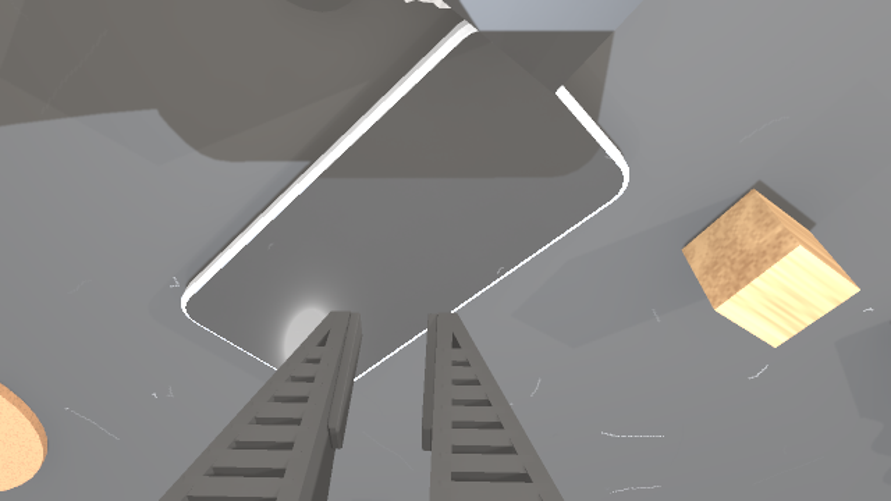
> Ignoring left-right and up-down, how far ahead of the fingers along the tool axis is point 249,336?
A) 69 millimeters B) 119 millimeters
A) 69 millimeters
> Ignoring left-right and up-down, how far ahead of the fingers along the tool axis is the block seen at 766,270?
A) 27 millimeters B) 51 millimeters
B) 51 millimeters
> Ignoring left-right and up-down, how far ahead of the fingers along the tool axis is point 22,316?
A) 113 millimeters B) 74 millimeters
B) 74 millimeters
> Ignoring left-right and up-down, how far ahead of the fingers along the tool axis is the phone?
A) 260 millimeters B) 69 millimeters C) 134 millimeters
B) 69 millimeters
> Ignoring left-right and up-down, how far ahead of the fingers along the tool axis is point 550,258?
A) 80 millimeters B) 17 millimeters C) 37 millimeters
A) 80 millimeters
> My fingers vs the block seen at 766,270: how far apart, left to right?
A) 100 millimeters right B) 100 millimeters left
A) 100 millimeters right
